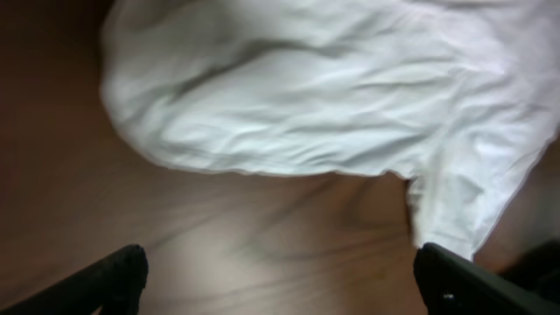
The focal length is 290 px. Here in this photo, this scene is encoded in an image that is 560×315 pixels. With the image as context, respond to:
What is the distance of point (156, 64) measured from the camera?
0.20m

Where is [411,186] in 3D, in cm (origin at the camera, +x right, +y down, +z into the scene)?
(13.6, 3.0, 29.7)

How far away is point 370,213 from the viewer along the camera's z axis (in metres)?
0.28

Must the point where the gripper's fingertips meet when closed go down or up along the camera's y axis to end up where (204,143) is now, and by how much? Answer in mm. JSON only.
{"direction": "up", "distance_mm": 45}

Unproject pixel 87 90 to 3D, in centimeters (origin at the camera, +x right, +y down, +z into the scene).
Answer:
(-13.2, -4.6, 19.0)

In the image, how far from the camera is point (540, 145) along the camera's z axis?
14.21 inches

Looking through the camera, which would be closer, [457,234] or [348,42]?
[348,42]

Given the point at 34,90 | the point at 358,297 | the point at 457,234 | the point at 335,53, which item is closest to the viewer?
the point at 34,90

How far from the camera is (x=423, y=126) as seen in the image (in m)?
0.29

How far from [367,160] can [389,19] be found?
0.13 metres

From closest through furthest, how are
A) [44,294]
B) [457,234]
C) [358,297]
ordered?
[44,294]
[358,297]
[457,234]

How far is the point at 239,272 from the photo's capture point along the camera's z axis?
0.795 feet

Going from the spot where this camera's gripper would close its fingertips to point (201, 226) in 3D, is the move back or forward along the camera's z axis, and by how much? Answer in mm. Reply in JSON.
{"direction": "forward", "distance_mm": 131}

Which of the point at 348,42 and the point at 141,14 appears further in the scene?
the point at 348,42

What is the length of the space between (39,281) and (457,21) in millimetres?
428

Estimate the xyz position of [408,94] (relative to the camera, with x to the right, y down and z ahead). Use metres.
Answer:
(0.125, -0.063, 0.280)

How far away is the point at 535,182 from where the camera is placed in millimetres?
368

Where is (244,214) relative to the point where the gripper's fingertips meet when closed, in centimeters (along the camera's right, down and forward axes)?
(-3.0, 1.3, 14.3)

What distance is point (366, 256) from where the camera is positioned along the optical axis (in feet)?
0.94

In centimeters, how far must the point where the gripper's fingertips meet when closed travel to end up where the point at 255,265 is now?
16.5

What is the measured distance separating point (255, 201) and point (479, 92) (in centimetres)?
27.6

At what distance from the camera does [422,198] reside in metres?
0.30

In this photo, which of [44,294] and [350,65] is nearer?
[44,294]

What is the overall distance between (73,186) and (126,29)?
0.376 feet

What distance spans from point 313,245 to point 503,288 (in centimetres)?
20.9

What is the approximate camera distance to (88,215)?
0.20m

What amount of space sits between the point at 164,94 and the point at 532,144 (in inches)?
16.89
